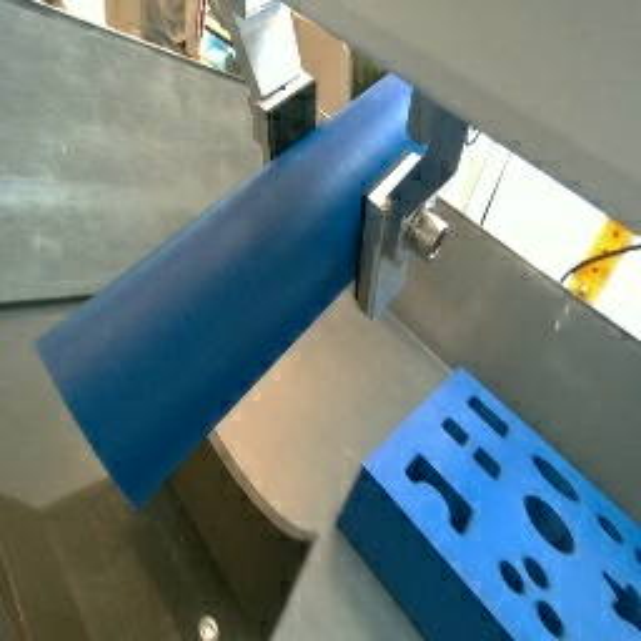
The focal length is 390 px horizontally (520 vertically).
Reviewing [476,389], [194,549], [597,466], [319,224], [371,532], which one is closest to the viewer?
[319,224]

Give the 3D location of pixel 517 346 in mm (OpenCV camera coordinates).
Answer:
(271, 26, 516)

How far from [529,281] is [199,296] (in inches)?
20.39

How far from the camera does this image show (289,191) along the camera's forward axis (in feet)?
0.387

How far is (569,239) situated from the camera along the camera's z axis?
1117 mm

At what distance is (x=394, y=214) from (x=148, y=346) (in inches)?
2.95

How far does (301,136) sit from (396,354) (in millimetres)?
409

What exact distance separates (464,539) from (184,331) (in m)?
0.241

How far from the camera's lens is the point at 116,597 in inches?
7.87

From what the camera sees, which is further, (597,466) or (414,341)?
(414,341)

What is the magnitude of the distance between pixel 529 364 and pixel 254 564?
437mm

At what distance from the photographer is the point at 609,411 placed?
46.2cm

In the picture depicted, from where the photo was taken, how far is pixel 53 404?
26.8 cm

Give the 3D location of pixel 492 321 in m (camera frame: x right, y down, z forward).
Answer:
(0.245, 0.001, 0.533)

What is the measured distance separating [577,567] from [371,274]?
28.7cm

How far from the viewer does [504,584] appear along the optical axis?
0.251 metres

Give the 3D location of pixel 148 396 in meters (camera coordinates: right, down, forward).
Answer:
(-0.040, 0.014, 0.095)

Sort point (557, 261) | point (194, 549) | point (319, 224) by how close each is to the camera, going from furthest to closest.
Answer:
point (557, 261) → point (194, 549) → point (319, 224)

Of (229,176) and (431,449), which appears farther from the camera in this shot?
(229,176)

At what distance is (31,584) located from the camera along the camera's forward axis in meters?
0.172

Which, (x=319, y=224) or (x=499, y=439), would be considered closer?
(x=319, y=224)

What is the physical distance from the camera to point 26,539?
0.188 m

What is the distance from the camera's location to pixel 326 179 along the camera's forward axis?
0.122 m
